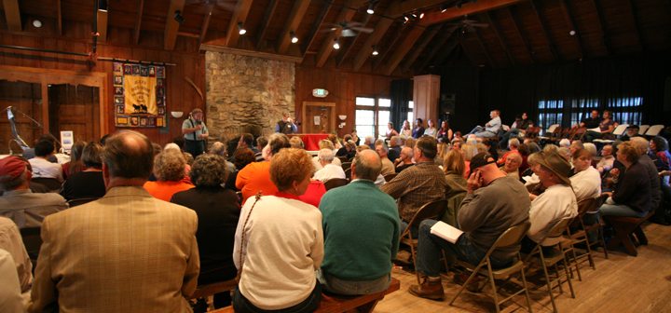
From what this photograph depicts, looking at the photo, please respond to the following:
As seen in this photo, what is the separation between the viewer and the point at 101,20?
815cm

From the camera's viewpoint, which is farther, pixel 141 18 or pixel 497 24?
pixel 497 24

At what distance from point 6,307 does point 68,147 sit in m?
8.92

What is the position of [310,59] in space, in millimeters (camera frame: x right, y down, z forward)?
(-802, -3161, 12242)

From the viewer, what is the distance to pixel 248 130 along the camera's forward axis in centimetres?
1069

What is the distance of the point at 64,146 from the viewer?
27.5 ft

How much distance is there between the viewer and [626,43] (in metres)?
11.0

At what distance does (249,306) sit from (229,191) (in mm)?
806

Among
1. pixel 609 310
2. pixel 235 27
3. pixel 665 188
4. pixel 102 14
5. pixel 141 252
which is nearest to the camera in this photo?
pixel 141 252

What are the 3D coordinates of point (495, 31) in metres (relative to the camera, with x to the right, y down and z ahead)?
(5.13, -4.02, 12.09)

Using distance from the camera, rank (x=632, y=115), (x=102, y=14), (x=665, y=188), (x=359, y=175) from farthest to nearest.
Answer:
(x=632, y=115)
(x=102, y=14)
(x=665, y=188)
(x=359, y=175)

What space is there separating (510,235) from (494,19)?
36.7 ft

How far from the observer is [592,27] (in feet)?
35.7

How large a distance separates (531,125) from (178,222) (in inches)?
454

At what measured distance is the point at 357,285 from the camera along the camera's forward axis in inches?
79.0

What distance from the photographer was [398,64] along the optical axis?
1427 cm

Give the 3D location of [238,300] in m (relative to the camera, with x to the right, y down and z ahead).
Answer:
(-0.44, 0.65, 1.70)

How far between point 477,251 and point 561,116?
12097 millimetres

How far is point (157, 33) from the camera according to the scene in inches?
372

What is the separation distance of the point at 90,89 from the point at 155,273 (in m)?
9.40

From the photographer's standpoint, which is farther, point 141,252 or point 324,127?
point 324,127

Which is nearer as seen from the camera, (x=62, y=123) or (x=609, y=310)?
(x=609, y=310)

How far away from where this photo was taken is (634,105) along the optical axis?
1124 cm
